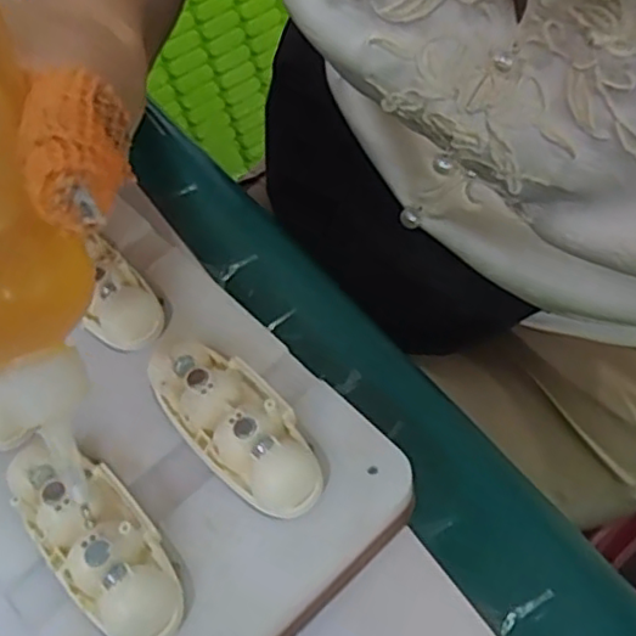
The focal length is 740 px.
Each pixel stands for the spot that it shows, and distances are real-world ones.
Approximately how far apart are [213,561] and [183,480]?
0.082ft

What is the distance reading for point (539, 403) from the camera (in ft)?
1.264

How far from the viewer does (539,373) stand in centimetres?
38.5

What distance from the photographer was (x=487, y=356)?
38.9 cm

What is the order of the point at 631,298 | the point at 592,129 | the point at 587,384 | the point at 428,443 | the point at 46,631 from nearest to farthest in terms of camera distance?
1. the point at 46,631
2. the point at 428,443
3. the point at 592,129
4. the point at 631,298
5. the point at 587,384

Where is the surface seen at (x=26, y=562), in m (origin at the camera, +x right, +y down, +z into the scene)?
(-0.077, 0.065, 0.199)

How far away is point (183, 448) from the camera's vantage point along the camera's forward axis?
0.212m

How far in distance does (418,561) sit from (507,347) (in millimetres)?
206

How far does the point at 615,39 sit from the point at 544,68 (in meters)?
0.031

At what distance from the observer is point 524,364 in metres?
0.387

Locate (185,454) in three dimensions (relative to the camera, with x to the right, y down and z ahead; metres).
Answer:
(-0.037, 0.038, 0.210)

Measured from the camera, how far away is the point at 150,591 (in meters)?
0.179

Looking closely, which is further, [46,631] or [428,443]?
[428,443]

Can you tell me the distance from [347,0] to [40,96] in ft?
0.537

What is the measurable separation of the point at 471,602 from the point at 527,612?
0.014 meters

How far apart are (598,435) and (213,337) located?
9.75 inches

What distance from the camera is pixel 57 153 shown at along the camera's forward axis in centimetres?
13.2

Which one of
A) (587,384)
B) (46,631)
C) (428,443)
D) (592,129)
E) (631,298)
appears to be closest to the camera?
(46,631)

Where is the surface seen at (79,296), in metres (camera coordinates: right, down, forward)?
(-0.049, -0.005, 0.153)

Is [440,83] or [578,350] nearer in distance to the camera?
[440,83]

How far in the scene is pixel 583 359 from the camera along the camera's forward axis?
1.259ft

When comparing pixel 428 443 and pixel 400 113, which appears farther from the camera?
pixel 400 113

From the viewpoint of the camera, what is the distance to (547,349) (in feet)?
1.267
